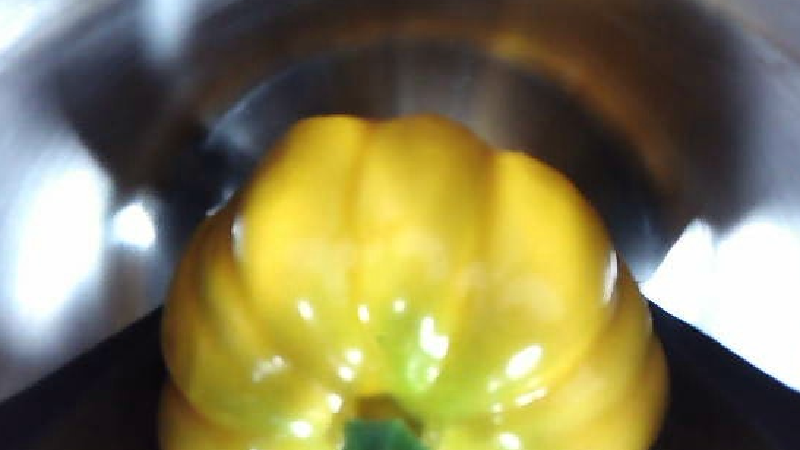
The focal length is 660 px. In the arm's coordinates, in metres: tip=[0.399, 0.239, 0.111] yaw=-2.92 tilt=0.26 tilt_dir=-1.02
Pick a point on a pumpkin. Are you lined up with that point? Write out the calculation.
Pumpkin: at (416, 319)
Going straight down, the gripper lands at: (409, 312)
Gap right in the image ≈ 0.004 m
Gap up in the image ≈ 0.018 m
Image right, in the arm's axes = (cos(yaw), sin(yaw)) = (cos(-2.92), sin(-2.92)) = (-0.976, -0.220)
Image up, in the arm's axes = (-sin(yaw), cos(yaw)) = (0.220, -0.976)
Move = gap right × image right + gap up × image up = 0.004 × (-0.976, -0.220) + 0.018 × (0.220, -0.976) = (0.000, -0.018) m
New position = tip + move = (0.399, 0.239) + (0.000, -0.018) = (0.399, 0.221) m
Distance to move = √(0.000² + (-0.018)²) = 0.018 m
Lined up (within 0.02 m)? 0.018 < 0.02, so yes
